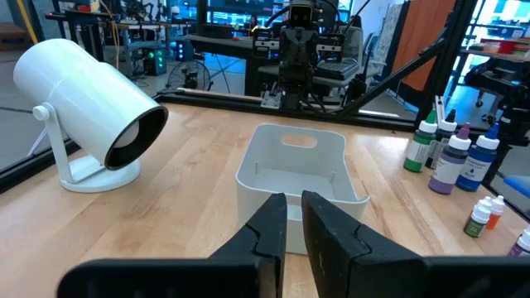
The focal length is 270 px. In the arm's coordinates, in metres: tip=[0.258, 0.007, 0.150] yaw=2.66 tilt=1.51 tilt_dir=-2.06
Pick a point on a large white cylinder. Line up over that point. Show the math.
Large white cylinder: at (83, 108)
Going straight down, the gripper lands: below the picture
Error right in the picture ≈ -0.223 m
Error up in the picture ≈ 0.212 m
Picture right, in the arm's axes = (cos(yaw), sin(yaw)) = (cos(2.66), sin(2.66)) = (-0.886, 0.463)
Picture up, in the arm's axes = (-sin(yaw), cos(yaw)) = (-0.463, -0.886)
Move = error right × picture right + error up × picture up = -0.223 × (-0.886, 0.463) + 0.212 × (-0.463, -0.886) = (0.099, -0.291) m
New position = tip + move = (0.258, 0.007) + (0.099, -0.291) = (0.357, -0.284) m
Distance to move = √(0.099² + (-0.291)²) = 0.307 m
Lined up before the move (within 0.02 m)? 0.307 ≥ 0.02, so no
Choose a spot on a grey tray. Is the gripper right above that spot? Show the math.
Grey tray: at (302, 165)
Going straight down, the gripper lands: below the picture
Error right in the picture ≈ 0.064 m
Error up in the picture ≈ 0.313 m
Picture right, in the arm's axes = (cos(yaw), sin(yaw)) = (cos(2.66), sin(2.66)) = (-0.886, 0.463)
Picture up, in the arm's axes = (-sin(yaw), cos(yaw)) = (-0.463, -0.886)
Move = error right × picture right + error up × picture up = 0.064 × (-0.886, 0.463) + 0.313 × (-0.463, -0.886) = (-0.202, -0.248) m
New position = tip + move = (0.258, 0.007) + (-0.202, -0.248) = (0.056, -0.241) m
Distance to move = √((-0.202)² + (-0.248)²) = 0.320 m
Lined up (within 0.02 m)? 0.320 ≥ 0.02, so no
